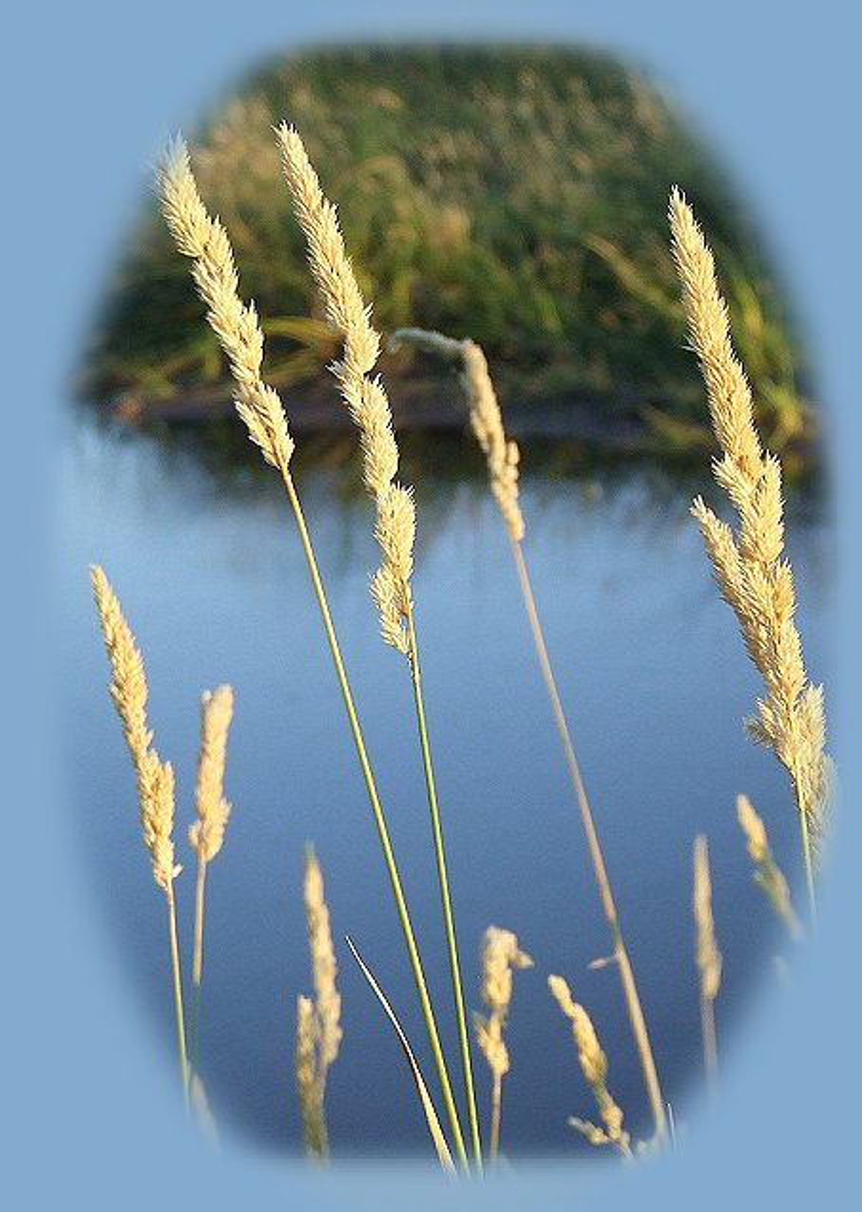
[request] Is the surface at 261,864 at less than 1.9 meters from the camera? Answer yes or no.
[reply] Yes
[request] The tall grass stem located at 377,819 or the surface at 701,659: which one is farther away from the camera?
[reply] The surface at 701,659
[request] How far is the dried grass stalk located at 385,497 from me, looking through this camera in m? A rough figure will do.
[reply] 0.76 meters
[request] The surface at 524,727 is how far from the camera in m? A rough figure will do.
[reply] 1.11 meters
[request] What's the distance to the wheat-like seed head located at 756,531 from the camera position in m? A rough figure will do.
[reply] 0.75 meters
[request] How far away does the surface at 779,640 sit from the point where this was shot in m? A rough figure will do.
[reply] 0.76 meters
